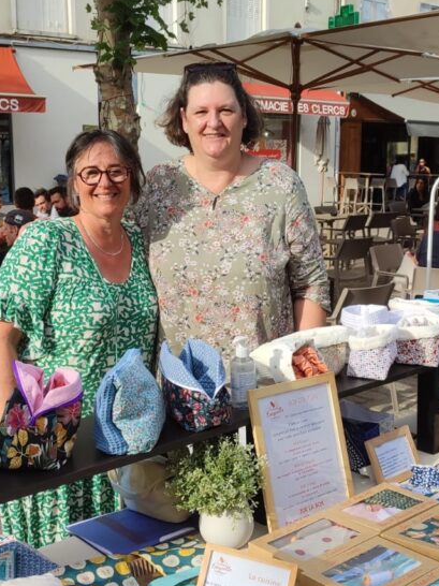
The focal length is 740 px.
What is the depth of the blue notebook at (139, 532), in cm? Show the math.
Opposite edges: (68, 533), (195, 526)
Actual span ≈ 32.9 cm
Span in the image = √((195 - 68)² + (533 - 526)²) = 127 px
Depth = focal length · actual span / span in the image = 740 · 32.9 / 127 = 191.7 cm
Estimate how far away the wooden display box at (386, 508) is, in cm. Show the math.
Opposite edges: (330, 512), (431, 501)
Actual span ≈ 26.9 cm
Span in the image = √((431 - 330)² + (512 - 501)²) = 102 px
Depth = focal length · actual span / span in the image = 740 · 26.9 / 102 = 195.2 cm
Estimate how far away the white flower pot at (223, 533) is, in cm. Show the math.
Opposite edges: (198, 527), (253, 532)
Actual span ≈ 13.2 cm
Span in the image = √((253 - 198)² + (532 - 527)²) = 55 px
Depth = focal length · actual span / span in the image = 740 · 13.2 / 55 = 177.6 cm
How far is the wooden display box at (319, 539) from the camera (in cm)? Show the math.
Opposite edges: (256, 544), (368, 534)
Actual span ≈ 27.3 cm
Span in the image = √((368 - 256)² + (544 - 534)²) = 112 px
Depth = focal length · actual span / span in the image = 740 · 27.3 / 112 = 180.4 cm
